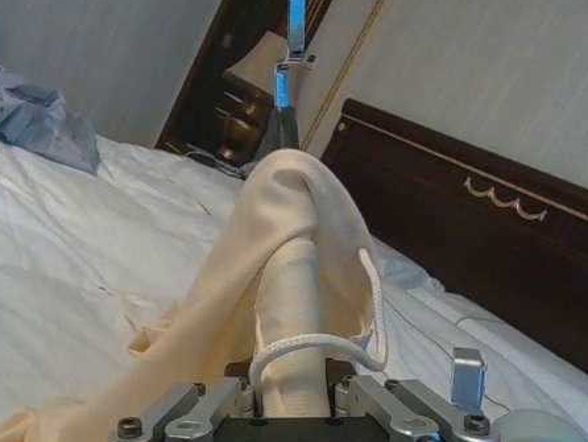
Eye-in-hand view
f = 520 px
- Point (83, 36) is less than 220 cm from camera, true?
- no
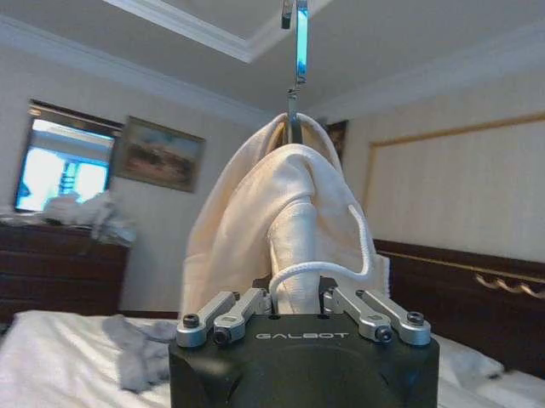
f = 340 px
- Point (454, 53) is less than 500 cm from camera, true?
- yes
